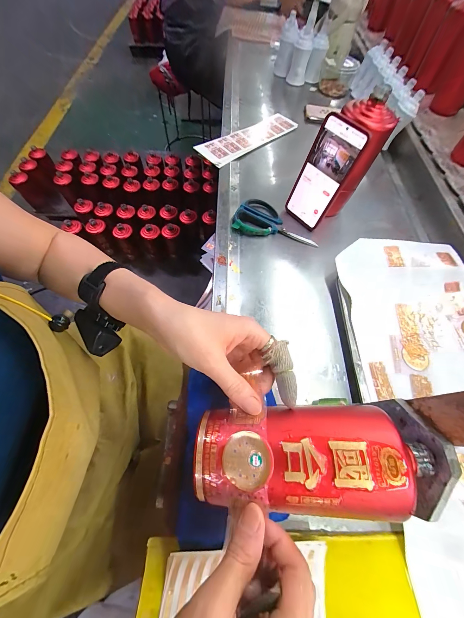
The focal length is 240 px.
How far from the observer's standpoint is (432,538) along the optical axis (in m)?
0.27

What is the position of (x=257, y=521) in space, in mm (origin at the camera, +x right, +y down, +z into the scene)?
(19, 152, 172)

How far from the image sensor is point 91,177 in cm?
114.3

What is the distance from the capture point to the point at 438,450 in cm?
20.0

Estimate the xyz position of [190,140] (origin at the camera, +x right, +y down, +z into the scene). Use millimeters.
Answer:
(-293, -1199, 1704)

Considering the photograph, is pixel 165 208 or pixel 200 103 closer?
pixel 165 208

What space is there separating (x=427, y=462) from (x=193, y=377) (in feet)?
0.77

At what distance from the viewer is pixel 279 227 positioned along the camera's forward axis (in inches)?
18.24

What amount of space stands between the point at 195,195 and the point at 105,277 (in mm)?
1003

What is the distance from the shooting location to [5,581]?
12.4 cm

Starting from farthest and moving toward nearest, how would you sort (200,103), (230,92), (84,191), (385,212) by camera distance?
(200,103)
(84,191)
(230,92)
(385,212)

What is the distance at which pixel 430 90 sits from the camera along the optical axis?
0.78m

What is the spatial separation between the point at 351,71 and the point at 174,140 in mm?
1322

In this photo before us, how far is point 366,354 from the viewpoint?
13.96 inches

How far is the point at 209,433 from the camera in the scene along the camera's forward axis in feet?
0.68

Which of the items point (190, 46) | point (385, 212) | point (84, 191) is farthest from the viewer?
point (84, 191)

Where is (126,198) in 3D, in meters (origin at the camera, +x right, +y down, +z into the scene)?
(-0.539, -0.570, 1.233)

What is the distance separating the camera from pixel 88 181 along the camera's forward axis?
3.753 ft

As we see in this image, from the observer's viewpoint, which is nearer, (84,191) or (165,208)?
(165,208)

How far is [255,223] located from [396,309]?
0.29 metres

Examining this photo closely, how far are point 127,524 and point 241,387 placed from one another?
0.944 feet

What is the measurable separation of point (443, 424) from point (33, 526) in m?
0.30

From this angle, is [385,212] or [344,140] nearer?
[344,140]
